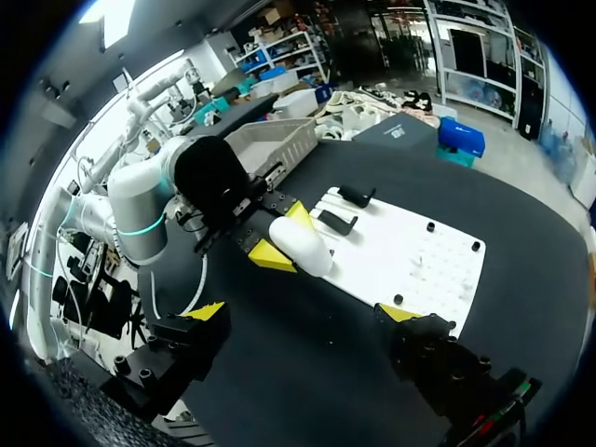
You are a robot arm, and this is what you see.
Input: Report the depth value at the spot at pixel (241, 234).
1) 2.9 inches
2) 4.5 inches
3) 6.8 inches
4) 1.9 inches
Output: 3
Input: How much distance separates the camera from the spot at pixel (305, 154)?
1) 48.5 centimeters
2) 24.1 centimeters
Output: 1
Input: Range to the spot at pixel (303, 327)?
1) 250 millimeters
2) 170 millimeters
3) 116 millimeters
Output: 1
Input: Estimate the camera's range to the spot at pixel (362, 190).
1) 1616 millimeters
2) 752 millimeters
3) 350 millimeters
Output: 3
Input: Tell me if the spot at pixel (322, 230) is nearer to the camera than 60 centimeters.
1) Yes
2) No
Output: 1
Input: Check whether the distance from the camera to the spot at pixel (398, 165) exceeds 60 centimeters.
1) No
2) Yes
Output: 1
